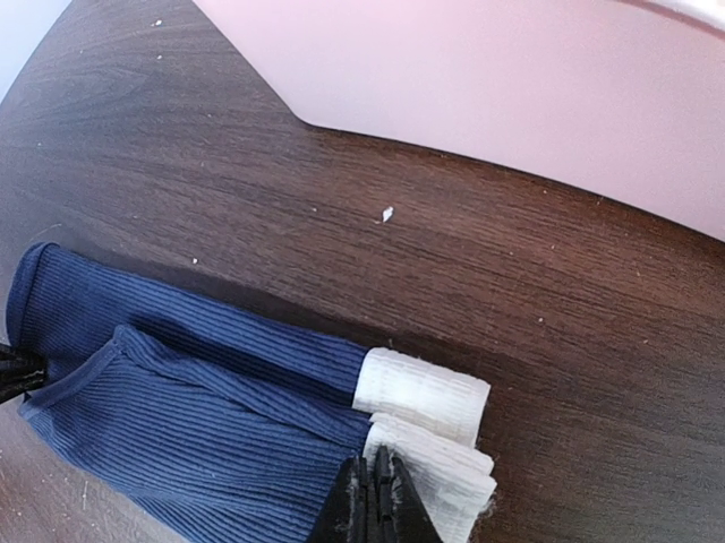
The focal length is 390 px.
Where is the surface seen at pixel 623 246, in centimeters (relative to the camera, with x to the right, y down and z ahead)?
(8.3, -0.8, 10.5)

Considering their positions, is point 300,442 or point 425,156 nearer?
point 300,442

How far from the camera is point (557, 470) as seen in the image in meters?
0.094

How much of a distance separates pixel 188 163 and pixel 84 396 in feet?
0.380

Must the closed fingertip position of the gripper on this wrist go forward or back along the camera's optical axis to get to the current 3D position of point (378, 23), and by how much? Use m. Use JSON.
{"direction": "back", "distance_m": 0.021}

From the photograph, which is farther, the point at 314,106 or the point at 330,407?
the point at 314,106

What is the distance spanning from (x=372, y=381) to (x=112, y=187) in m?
0.174

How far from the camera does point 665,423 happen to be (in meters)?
0.088

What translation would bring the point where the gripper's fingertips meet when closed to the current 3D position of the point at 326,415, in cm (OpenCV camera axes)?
(-1.3, -1.3, 1.0)

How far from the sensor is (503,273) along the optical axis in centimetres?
11.4

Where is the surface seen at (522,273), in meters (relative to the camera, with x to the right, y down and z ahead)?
(0.048, 0.001, 0.112)

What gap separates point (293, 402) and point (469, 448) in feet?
0.167

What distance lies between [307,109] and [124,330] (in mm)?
109

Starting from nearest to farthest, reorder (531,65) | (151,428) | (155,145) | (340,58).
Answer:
(531,65)
(340,58)
(151,428)
(155,145)

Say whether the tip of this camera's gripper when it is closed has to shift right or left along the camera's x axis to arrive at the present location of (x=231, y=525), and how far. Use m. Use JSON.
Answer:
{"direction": "left", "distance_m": 0.045}

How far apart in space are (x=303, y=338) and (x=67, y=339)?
5.07 inches

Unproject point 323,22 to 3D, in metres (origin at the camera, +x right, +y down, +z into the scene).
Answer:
(-0.010, -0.058, 0.076)

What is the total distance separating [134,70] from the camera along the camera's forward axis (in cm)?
20.5

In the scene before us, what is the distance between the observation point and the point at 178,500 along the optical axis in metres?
0.105

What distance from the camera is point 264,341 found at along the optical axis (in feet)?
0.386

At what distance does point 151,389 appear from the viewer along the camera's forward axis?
118mm

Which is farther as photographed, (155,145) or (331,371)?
(155,145)

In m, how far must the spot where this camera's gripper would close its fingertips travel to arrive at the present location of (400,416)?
0.017

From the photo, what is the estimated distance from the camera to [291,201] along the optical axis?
14.0 cm

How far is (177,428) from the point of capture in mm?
110

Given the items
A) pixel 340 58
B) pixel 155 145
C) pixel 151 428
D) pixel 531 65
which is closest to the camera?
pixel 531 65
